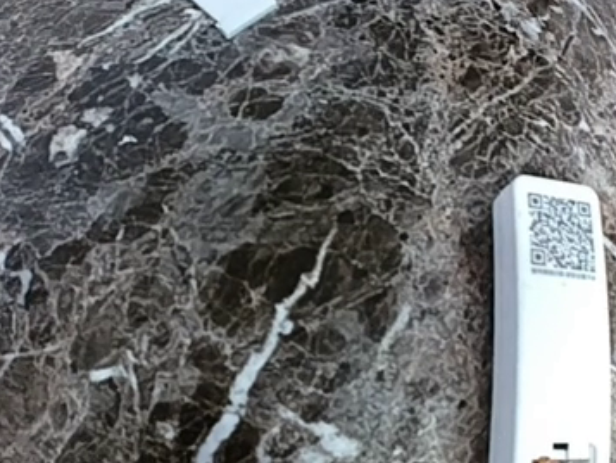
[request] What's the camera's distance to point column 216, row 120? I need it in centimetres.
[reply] 20.7
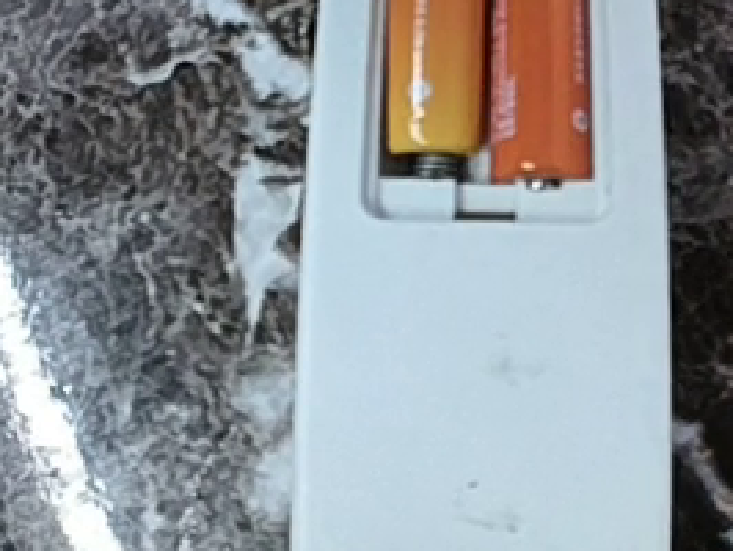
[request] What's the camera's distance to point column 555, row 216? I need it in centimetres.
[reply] 9.0
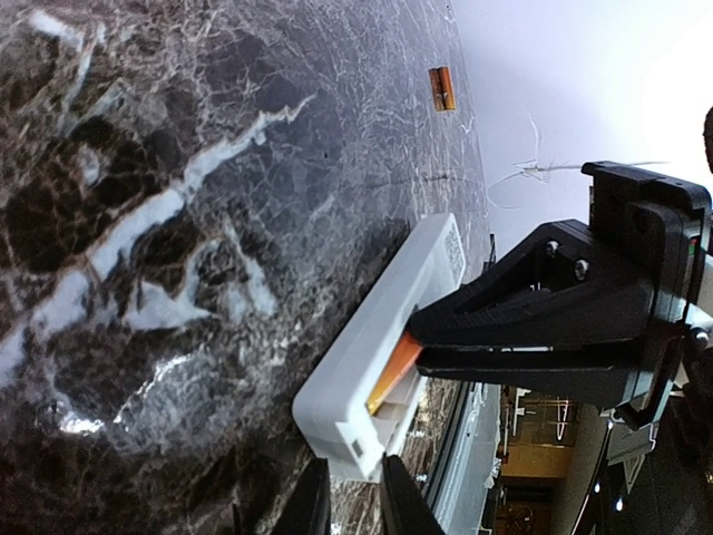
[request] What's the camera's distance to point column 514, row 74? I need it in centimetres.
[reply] 58.7
